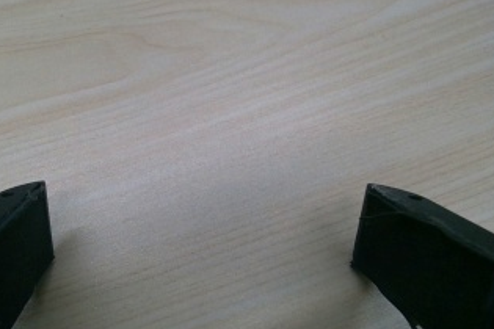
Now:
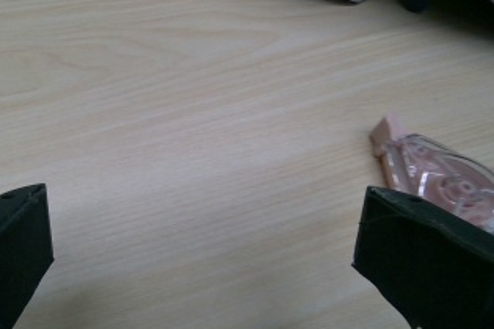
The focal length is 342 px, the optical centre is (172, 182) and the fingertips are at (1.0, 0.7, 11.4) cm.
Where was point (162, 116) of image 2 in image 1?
[279, 102]
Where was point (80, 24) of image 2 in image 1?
out of view
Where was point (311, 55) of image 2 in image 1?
[445, 15]
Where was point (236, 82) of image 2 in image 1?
[359, 55]
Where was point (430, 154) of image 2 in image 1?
out of view
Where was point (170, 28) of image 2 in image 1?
out of view
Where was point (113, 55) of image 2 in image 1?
[206, 32]
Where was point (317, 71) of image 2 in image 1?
[457, 34]
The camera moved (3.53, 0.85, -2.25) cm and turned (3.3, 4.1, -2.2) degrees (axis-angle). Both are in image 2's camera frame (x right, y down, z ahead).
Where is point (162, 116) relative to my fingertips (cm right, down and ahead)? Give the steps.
Same point in image 1: (279, 102)
Lens distortion: small
Without the rotation = (279, 102) rotated by (-3.3, -4.1, 2.2) degrees = (254, 127)
Parallax in x = 254 - 162 = 92 px
Pixels from centre = 254 - 172 = 82 px
Depth = (focal length * move right - pixels from centre * move ahead) / parallax = (342 * 3.53 - 82 * (-2.25)) / 92 = (1207.26 - (-184.5)) / 92 = 1391.76 / 92 = 15.1 cm
Right of the camera = (x - centre x) * depth / focal length = (162 - 172) * 15.1 / 342 = -0.4 cm
Down from the camera = (y - centre y) * depth / focal length = (116 - 182) * 15.1 / 342 = -2.9 cm
Offset = (right, down, depth) - fingertips = (-0.4, -2.9, 15.1) - (1.0, 0.7, 11.4) = (-1.4, -3.6, 3.7) cm
Between the fingers? no
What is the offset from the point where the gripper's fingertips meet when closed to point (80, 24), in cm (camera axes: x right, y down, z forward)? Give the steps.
Same point in image 1: out of view, so can't triangulate
Depth by eye ≈ 17.9 cm
Right of the camera = (x - centre x) * depth / focal length = (80 - 172) * 17.9 / 342 = -4.8 cm
Down from the camera = (y - centre y) * depth / focal length = (24 - 182) * 17.9 / 342 = -8.3 cm
Offset = (right, down, depth) - fingertips = (-4.8, -8.3, 17.9) - (1.0, 0.7, 11.4) = (-5.8, -9.0, 6.5) cm
Between the fingers? no
